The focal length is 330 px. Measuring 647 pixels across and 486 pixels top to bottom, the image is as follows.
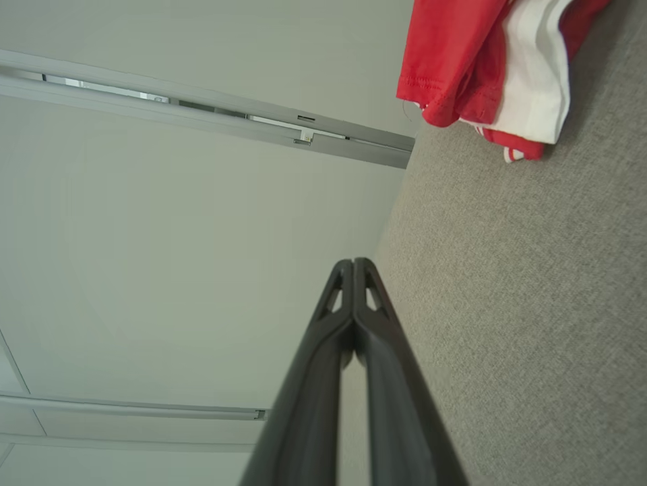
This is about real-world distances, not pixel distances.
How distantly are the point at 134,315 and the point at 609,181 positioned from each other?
0.86 meters

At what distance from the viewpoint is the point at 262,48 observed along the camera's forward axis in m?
0.50

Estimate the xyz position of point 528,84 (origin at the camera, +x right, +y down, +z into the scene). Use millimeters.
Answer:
(101, -78, 155)

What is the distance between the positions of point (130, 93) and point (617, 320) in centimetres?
62.9

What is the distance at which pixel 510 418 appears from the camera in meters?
0.16

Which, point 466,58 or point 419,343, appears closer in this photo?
point 466,58

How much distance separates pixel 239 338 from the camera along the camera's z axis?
2.715 ft

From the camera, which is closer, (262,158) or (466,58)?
(466,58)

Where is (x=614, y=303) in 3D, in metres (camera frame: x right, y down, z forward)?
(0.110, 0.023, 0.117)

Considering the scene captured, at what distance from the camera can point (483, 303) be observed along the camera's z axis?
0.18 metres

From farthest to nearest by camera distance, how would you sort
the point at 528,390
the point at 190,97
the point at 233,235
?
1. the point at 233,235
2. the point at 190,97
3. the point at 528,390

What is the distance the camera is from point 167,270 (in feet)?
2.31

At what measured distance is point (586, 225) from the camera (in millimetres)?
131

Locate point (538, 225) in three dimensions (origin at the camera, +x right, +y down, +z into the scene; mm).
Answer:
(105, -9, 154)

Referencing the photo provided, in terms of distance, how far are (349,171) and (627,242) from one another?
0.52 metres

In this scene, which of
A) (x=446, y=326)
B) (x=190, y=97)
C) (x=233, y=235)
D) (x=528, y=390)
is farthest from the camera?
(x=233, y=235)

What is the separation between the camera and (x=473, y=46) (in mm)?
163

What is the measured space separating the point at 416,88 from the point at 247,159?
41.0cm

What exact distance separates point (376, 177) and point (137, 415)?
0.94m

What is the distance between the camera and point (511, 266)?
0.17 meters

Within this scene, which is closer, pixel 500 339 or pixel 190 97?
pixel 500 339

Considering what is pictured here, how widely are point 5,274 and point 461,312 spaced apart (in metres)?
0.89

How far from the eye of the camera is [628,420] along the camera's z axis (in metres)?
0.11
